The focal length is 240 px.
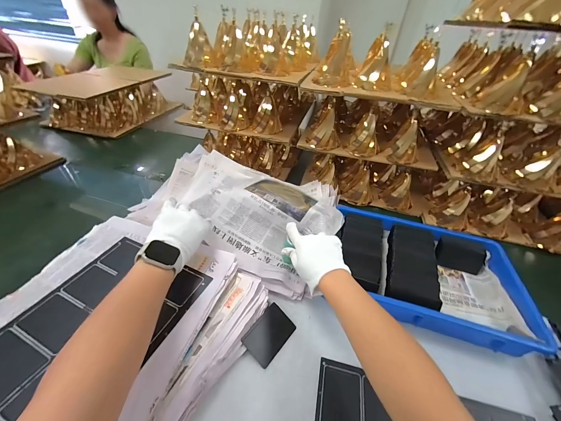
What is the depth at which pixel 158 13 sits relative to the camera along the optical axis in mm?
1753

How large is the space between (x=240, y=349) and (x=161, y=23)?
7.498ft

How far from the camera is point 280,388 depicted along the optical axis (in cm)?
34.7

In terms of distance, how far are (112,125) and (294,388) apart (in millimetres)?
1046

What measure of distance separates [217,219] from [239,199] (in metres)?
0.066

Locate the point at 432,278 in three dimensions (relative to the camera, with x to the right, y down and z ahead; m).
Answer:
(0.291, 0.130, 0.455)

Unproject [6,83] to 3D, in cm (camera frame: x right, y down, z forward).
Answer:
(-104.2, -48.3, 90.3)

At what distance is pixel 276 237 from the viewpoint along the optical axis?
533 mm

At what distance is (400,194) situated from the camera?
0.686 metres

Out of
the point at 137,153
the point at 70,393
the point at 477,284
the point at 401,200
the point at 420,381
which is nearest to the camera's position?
the point at 70,393

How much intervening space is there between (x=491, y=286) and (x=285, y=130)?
0.611 metres

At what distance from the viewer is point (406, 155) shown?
0.611 meters

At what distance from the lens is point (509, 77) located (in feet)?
1.489

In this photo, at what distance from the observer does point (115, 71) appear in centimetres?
107.4

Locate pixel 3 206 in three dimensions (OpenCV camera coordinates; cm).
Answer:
(-66.9, -0.9, 57.3)

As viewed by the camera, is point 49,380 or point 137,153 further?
point 137,153

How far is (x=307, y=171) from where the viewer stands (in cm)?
78.6

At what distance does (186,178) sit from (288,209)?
0.986 feet

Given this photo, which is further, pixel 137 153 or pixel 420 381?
pixel 137 153

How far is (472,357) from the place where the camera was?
1.356ft

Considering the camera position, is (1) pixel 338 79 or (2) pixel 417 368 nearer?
(2) pixel 417 368

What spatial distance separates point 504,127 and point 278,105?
0.541m

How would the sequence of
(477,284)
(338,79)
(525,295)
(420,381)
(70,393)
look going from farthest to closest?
(338,79) → (477,284) → (525,295) → (420,381) → (70,393)
